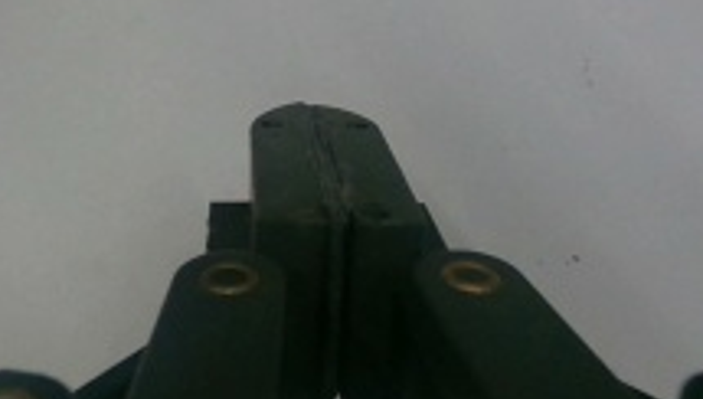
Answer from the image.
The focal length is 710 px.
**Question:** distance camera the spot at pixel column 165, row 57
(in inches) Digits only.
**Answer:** 6.0

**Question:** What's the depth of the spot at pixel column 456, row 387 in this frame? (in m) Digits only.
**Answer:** 0.067

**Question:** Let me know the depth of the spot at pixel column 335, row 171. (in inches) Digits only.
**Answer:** 3.6

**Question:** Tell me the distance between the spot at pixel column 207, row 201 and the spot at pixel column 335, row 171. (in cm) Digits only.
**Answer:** 5.7

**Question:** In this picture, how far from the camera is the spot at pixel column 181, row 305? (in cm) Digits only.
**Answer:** 7.0

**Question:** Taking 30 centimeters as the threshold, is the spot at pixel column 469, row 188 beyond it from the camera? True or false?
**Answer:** False.

